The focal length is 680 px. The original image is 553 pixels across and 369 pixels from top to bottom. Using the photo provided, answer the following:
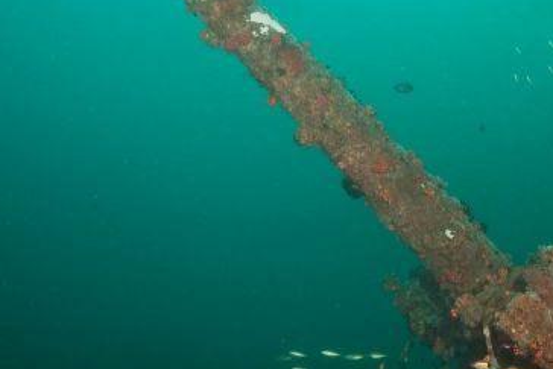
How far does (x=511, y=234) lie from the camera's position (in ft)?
247

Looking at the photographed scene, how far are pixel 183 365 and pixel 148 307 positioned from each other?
25656mm

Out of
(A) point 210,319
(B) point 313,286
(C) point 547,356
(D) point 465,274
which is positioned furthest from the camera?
(B) point 313,286

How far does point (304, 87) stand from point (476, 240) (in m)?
2.16

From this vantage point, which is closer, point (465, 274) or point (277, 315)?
point (465, 274)

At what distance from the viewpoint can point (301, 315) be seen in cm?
5929

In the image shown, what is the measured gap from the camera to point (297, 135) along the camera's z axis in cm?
646

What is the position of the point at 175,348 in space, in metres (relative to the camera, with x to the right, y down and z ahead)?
(-5.99, 9.95, 41.53)

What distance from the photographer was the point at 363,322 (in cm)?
5403

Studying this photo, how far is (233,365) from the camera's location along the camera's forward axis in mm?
34850

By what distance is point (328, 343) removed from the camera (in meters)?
46.1

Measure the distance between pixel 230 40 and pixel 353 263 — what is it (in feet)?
232

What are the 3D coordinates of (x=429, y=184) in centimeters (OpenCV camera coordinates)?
(143, 0, 626)

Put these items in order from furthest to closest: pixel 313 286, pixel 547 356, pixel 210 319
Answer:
1. pixel 313 286
2. pixel 210 319
3. pixel 547 356

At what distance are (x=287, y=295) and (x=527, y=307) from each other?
6349 centimetres

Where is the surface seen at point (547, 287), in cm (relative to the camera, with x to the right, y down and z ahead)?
(217, 82, 519)

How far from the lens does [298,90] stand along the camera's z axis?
21.6 feet

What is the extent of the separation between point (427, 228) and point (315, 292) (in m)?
63.8

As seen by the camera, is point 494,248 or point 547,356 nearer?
point 547,356

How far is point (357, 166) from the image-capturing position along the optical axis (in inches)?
247

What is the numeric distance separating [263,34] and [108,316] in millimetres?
51734

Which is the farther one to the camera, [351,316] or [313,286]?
[313,286]

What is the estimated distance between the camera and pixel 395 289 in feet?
23.8
